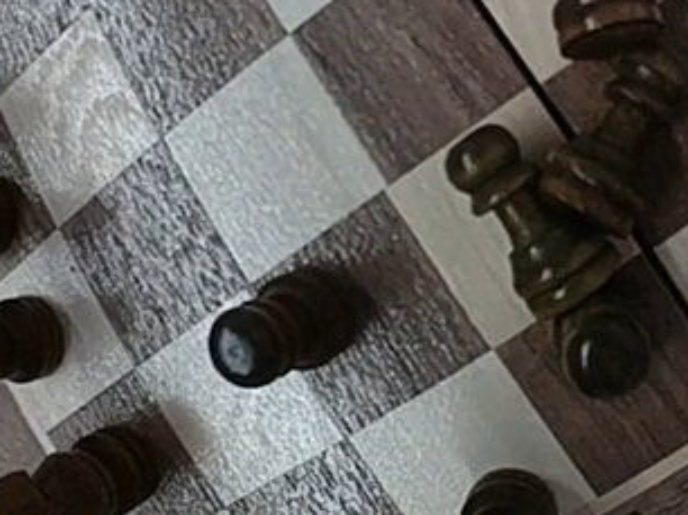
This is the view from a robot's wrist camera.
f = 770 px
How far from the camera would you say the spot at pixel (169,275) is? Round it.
14 cm
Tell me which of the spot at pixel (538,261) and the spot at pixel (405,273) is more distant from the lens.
the spot at pixel (405,273)
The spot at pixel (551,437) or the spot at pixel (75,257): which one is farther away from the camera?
the spot at pixel (75,257)
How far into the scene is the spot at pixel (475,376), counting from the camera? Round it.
12 cm
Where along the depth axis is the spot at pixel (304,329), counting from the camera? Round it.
11 cm
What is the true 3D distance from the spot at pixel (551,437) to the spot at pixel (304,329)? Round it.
4 cm
